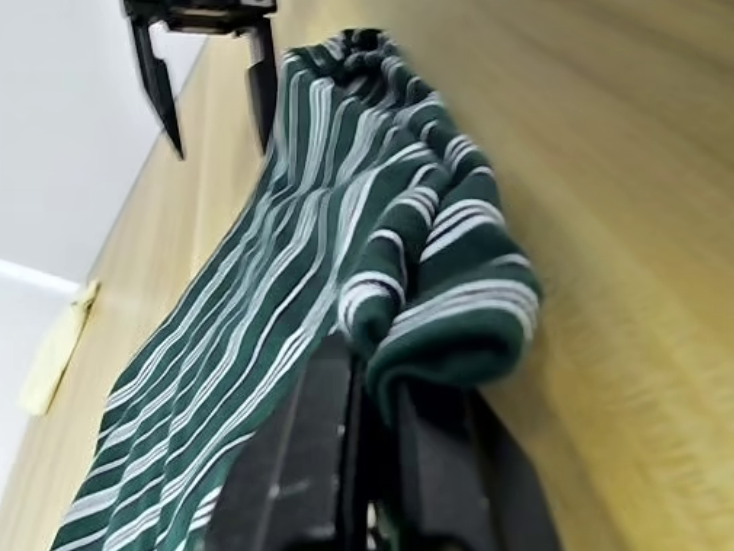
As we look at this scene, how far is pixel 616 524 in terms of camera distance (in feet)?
0.268

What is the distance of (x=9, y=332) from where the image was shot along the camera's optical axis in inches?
28.90

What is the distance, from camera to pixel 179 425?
0.763ft

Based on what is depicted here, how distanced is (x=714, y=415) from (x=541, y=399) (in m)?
0.032

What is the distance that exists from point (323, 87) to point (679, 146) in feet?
0.499

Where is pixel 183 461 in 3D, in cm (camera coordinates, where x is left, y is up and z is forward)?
(8.6, -8.8, 20.9)

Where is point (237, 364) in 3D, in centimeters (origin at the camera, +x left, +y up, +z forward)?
(6.0, -4.1, 20.5)

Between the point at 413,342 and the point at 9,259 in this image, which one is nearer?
the point at 413,342

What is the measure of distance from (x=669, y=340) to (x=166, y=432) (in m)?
0.251

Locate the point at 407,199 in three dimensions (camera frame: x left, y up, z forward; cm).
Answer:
(-1.0, 1.8, 10.6)

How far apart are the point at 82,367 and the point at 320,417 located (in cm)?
57.8

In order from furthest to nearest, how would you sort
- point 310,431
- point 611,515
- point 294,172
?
point 294,172 > point 611,515 > point 310,431

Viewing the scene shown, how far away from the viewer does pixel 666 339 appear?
0.284ft

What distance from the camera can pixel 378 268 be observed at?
0.079m

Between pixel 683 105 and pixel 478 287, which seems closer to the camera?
pixel 478 287

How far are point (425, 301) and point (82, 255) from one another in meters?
0.943

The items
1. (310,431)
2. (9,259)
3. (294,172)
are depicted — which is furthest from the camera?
(9,259)

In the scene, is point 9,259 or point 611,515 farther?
point 9,259

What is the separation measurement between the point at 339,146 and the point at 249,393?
0.114 meters

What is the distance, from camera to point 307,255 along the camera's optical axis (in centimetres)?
19.7

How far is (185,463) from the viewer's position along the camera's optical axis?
8.14 inches

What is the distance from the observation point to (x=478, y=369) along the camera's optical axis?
0.217ft

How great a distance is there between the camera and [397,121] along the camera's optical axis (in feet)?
0.544
